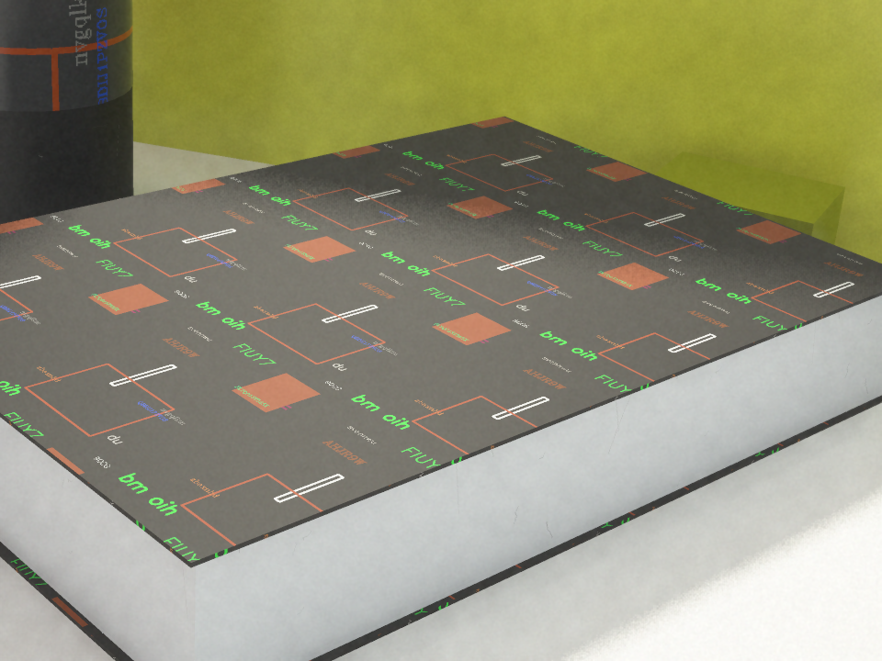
which is nearer, the surface at [333, 644] or the surface at [870, 64] -> surface at [333, 644]
Where along the depth axis is the surface at [534, 506], counting from the camera (millimeters)? A rough figure will do. Leave out the unit. -> 330
I need to know which is nearer the camera, the surface at [872, 602] or the surface at [350, 60]. -> surface at [872, 602]
Give the depth of the surface at [869, 246] relative to the camera. (in millimeters) A rough figure will do. Leave out the unit. -> 501
Is the surface at [391, 431] in excess of 170 millimetres from the lens? Write 1 for yes and 0 for no. -> 1
Estimate the true distance between the surface at [350, 60] and the surface at [391, 431]. (in millimeters) A rough figure will do. Leave out the unit. -> 237
distance from the surface at [872, 602] to the surface at [333, 644] (millimeters)? A rough figure will do. Leave out the unit. -> 112
